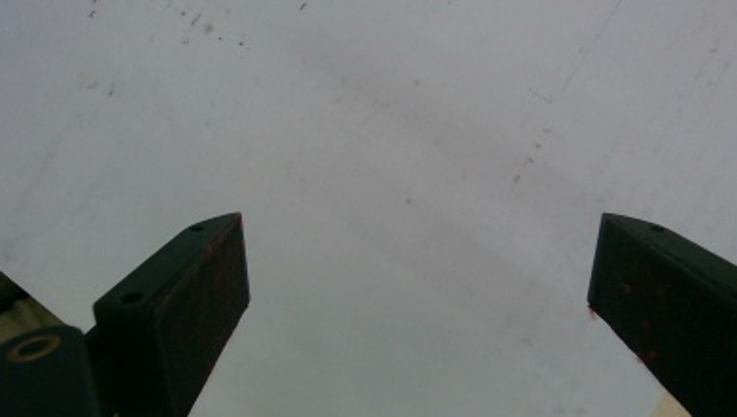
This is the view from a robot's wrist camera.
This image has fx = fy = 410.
Q: Distance of the white sheet at x=405, y=153 from camera < 30 cm?
A: Yes
Q: When you look at this picture and think about how far things are from the camera, which would you say is nearer, the spot at x=694, y=374 or the spot at x=267, y=297?
A: The spot at x=694, y=374
Q: Estimate how far from the lens the spot at x=683, y=29 is.
A: 20.1 cm
Q: How far does the spot at x=356, y=278 sit from the white sheet at x=405, y=153?
A: 6.8 cm
